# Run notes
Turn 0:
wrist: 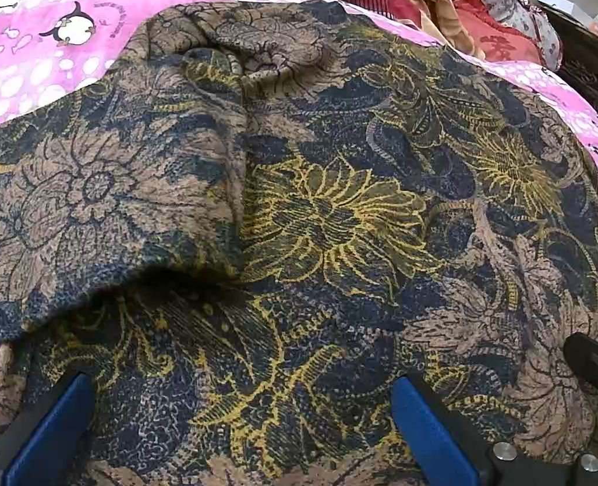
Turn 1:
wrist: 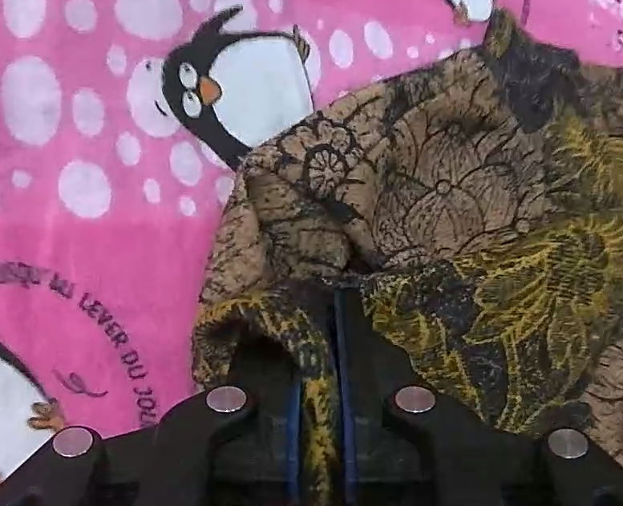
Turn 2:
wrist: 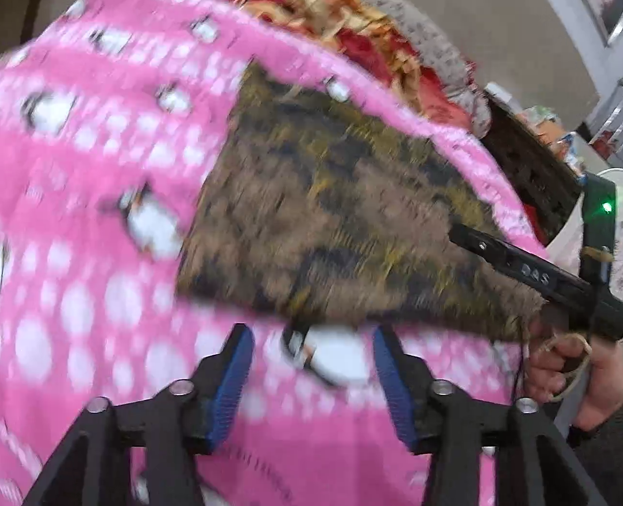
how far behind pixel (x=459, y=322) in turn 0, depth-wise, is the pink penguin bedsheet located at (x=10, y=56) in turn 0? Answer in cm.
approximately 5.3 centimeters
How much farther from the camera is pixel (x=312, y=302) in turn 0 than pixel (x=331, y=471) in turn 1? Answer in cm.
3.6 centimeters
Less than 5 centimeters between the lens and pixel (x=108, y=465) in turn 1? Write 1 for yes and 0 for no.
0
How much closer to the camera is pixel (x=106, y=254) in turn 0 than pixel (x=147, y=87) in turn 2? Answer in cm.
10.3 centimeters
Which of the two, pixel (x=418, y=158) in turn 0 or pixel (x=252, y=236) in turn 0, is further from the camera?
pixel (x=418, y=158) in turn 0
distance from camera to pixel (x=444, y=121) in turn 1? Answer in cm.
approximately 15.2 centimeters
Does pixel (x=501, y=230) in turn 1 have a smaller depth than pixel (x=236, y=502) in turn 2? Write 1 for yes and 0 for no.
0
